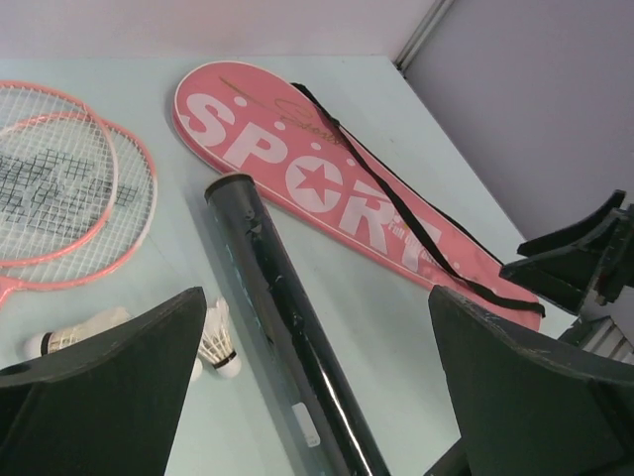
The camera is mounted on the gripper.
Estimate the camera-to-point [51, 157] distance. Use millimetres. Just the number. 448
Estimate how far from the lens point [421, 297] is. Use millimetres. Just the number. 588
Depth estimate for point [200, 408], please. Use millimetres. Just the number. 393
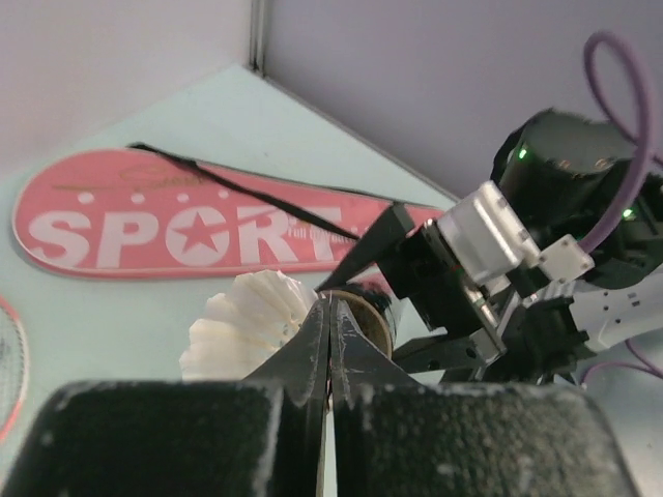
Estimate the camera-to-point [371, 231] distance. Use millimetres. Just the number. 276
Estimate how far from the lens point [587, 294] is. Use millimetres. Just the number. 490
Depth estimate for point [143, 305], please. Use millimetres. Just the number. 544
